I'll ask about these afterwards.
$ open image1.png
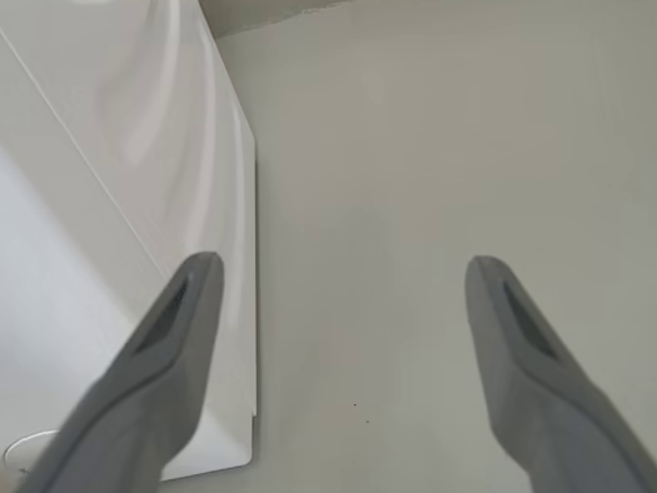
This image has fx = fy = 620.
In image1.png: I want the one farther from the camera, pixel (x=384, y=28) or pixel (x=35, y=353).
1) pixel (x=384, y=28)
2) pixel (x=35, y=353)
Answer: 1
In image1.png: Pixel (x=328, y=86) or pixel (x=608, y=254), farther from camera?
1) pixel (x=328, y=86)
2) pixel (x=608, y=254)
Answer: 1
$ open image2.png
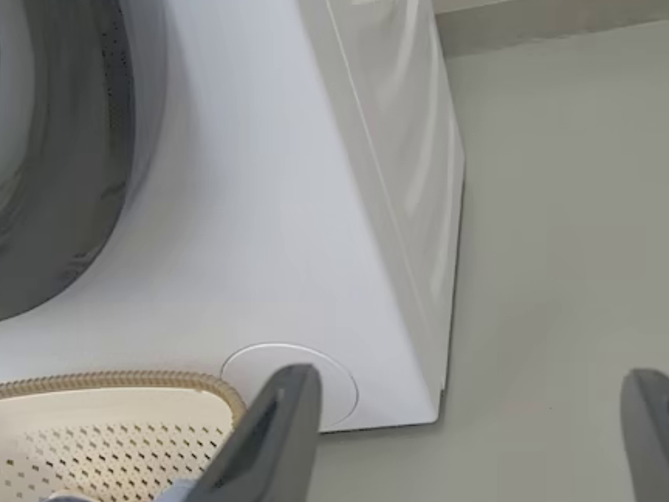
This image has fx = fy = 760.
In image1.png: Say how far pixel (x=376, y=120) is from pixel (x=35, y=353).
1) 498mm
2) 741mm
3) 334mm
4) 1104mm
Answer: 1
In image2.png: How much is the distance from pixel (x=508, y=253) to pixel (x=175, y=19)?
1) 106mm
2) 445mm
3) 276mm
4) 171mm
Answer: 2
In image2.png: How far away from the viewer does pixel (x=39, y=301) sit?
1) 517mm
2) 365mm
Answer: 1
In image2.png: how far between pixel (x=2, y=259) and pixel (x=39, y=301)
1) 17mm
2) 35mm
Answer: 2
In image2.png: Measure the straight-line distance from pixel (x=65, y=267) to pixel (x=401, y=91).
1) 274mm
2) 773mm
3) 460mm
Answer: 1
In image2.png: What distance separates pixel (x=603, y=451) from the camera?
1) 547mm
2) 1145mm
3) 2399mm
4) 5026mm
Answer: 1
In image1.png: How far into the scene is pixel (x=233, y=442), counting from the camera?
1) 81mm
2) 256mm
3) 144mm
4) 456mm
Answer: 4
